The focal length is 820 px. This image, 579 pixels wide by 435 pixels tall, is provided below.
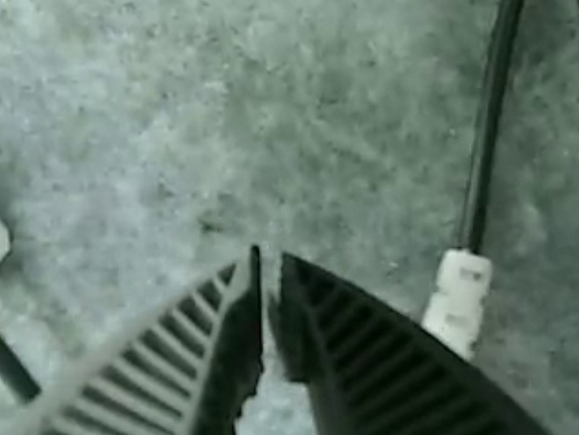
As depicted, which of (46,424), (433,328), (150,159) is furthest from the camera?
(150,159)

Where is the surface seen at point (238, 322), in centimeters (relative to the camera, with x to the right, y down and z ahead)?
(-0.7, 1.4, 11.0)

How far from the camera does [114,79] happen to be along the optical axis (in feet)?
0.495

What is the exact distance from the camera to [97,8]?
0.150 m

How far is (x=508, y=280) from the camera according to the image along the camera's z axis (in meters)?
0.137

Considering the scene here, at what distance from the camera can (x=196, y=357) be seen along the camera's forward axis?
0.101 m

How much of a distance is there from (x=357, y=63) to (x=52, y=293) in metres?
0.071

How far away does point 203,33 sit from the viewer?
0.478 ft

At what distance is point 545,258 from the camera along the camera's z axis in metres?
0.135

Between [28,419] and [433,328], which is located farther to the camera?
[433,328]

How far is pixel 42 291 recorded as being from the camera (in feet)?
0.523

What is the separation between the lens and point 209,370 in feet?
0.324

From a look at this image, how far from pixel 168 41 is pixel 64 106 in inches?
0.92

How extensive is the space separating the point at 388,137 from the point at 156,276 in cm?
4.9

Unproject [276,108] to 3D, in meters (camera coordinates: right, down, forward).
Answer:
(-0.002, -0.019, 0.144)

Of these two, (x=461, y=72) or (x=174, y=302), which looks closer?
(x=174, y=302)

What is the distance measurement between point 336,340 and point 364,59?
56 millimetres

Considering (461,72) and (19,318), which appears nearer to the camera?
(461,72)

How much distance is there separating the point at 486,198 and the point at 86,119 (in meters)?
0.073

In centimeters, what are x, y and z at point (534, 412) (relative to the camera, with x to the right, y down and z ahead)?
(4.1, 3.3, 13.9)

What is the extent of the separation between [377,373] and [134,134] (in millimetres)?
75

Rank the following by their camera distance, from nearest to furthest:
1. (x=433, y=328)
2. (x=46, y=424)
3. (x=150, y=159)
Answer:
(x=46, y=424)
(x=433, y=328)
(x=150, y=159)

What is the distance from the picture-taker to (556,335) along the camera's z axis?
0.137 metres
